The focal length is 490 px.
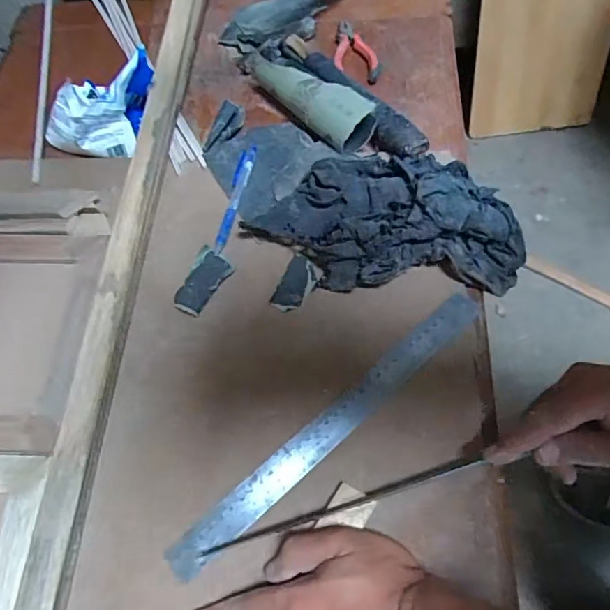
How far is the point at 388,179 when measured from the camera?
44.6cm

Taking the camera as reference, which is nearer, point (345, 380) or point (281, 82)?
point (345, 380)

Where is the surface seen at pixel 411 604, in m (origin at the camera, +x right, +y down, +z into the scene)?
(0.065, 0.182, 0.296)

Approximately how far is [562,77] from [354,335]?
136.0 cm

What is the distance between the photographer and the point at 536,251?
1279 mm

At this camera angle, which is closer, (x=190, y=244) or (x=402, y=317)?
(x=402, y=317)

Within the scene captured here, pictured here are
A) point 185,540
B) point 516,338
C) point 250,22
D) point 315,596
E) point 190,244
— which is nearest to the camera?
point 315,596

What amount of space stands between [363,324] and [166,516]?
22.6cm

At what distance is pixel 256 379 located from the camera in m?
0.423

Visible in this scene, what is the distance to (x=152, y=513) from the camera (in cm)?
38.0

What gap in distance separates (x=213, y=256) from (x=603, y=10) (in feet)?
4.730

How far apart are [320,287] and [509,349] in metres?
0.893

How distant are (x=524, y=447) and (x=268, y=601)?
202 millimetres

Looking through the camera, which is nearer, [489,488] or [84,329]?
[489,488]

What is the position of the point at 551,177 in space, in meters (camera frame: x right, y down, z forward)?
(0.704, -0.364, 1.387)

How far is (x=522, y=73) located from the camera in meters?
1.373

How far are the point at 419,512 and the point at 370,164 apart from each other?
1.031ft

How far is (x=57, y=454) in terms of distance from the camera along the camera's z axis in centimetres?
38.3

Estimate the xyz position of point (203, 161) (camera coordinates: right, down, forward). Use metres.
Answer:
(-0.111, -0.157, 0.533)

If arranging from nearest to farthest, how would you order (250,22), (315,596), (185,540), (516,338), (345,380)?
(315,596), (185,540), (345,380), (250,22), (516,338)

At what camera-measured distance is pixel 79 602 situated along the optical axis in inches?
13.99

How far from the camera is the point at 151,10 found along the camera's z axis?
25.62 inches

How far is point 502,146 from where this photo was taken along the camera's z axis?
1.459m
